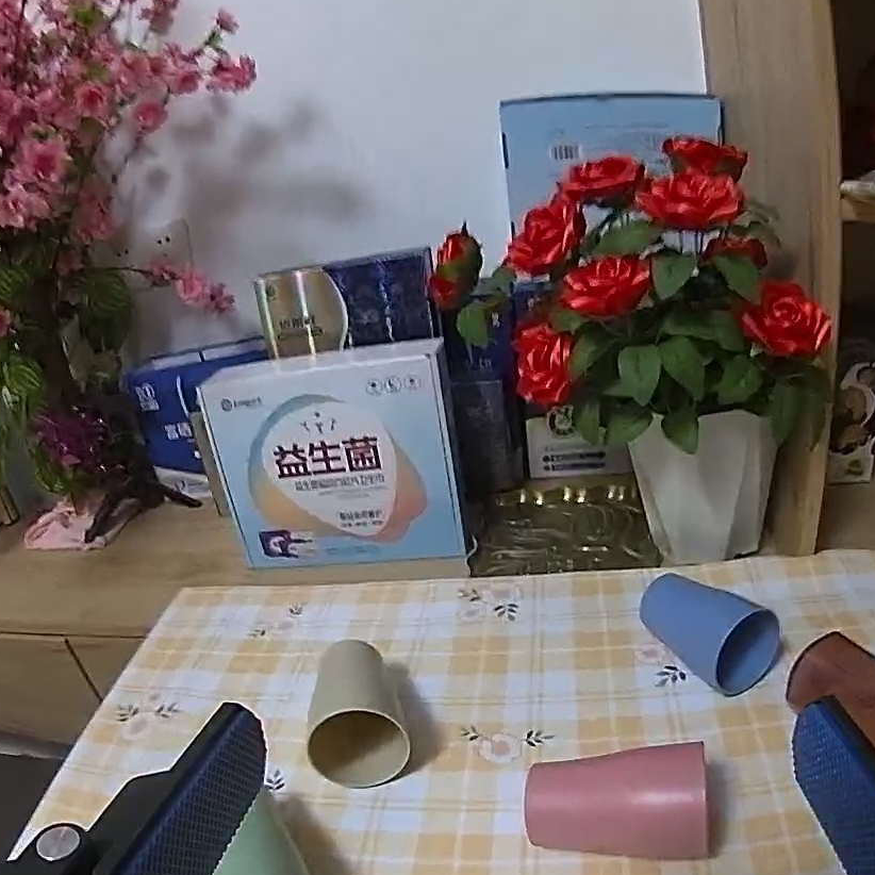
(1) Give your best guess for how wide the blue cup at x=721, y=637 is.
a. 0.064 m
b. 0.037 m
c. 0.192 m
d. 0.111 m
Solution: a. 0.064 m
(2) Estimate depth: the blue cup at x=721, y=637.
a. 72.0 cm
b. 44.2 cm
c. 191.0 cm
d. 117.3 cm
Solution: b. 44.2 cm
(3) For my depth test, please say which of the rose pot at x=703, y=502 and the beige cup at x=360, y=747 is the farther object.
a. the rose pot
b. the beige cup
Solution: a. the rose pot
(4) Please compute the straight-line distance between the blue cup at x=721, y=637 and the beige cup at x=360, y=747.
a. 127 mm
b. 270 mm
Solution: b. 270 mm
